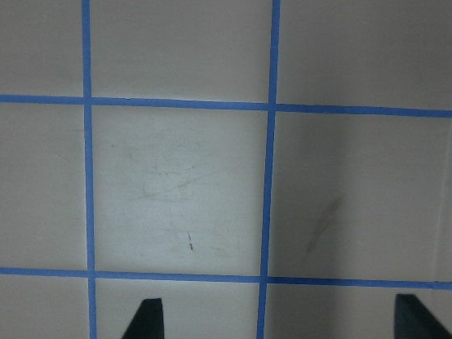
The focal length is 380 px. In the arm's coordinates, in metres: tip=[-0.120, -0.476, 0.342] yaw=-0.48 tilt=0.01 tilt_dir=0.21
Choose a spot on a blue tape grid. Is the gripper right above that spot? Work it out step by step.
Blue tape grid: at (269, 177)
Where the gripper would land: (255, 184)
Gap right in the picture ≈ 0.019 m
Gap up in the picture ≈ 0.010 m
Picture right, in the arm's axes = (cos(yaw), sin(yaw)) = (cos(-0.48), sin(-0.48)) = (0.887, -0.462)
Picture up, in the arm's axes = (-sin(yaw), cos(yaw)) = (0.462, 0.887)
Move = gap right · picture right + gap up · picture up = 0.019 · (0.887, -0.462) + 0.010 · (0.462, 0.887) = (0.021, 0.000) m
Target = tip + move = (-0.120, -0.476) + (0.021, 0.000) = (-0.099, -0.476) m
Length of the move = √(0.021² + 0.000²) = 0.021 m
Lined up (within 0.02 m)? 0.021 ≥ 0.02, so no
